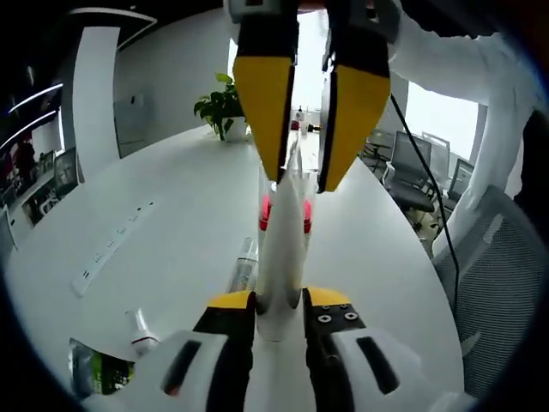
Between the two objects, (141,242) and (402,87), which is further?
(402,87)

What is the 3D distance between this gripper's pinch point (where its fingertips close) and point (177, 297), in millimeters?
148

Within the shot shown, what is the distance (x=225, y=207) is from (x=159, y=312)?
0.773 feet

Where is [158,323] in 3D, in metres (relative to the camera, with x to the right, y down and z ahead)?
(-0.139, 0.135, 0.142)

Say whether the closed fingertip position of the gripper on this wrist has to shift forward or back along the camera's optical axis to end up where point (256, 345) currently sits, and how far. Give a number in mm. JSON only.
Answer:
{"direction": "forward", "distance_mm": 20}

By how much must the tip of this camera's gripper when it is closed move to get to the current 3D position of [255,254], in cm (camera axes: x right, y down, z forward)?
(-3.0, 1.9, 12.9)

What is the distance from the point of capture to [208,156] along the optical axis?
24.57 inches

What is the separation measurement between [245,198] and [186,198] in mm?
136

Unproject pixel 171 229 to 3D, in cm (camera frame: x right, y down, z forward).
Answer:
(-18.9, 4.1, 28.2)

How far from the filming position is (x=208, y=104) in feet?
2.31

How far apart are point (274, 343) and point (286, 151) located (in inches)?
7.16

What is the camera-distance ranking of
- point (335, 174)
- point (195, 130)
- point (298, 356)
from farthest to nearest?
point (195, 130) → point (298, 356) → point (335, 174)

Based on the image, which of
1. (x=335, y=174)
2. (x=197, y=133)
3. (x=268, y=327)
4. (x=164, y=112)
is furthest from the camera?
(x=164, y=112)

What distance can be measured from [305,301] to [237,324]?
0.131 feet

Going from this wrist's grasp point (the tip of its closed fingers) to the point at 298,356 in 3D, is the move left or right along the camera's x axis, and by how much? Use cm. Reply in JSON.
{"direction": "right", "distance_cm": 2.4}

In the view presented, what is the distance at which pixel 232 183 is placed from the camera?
44.3cm

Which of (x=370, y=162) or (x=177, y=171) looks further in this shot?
(x=370, y=162)

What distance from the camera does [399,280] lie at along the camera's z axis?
214 millimetres

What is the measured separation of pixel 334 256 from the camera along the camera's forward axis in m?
0.26

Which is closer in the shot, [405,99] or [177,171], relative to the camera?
[177,171]

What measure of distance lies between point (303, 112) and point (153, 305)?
5.069ft

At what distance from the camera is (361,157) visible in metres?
1.97

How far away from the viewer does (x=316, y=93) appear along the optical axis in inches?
76.11

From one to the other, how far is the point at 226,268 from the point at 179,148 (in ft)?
2.49

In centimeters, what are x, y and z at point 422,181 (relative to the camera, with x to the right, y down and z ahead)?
(156.6, -26.9, 148.8)

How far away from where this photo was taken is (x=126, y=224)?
0.28 m

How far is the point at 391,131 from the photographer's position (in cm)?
190.9
